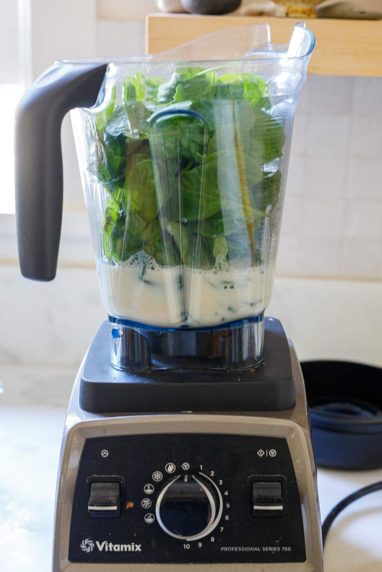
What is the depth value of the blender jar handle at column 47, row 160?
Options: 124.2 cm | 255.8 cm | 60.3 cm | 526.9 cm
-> 60.3 cm
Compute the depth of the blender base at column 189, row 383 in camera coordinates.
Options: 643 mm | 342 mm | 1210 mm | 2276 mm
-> 643 mm
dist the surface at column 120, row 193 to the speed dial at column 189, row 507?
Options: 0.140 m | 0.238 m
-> 0.238 m
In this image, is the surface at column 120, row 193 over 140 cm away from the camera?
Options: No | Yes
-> No
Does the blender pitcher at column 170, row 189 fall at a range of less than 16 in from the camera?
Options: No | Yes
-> No
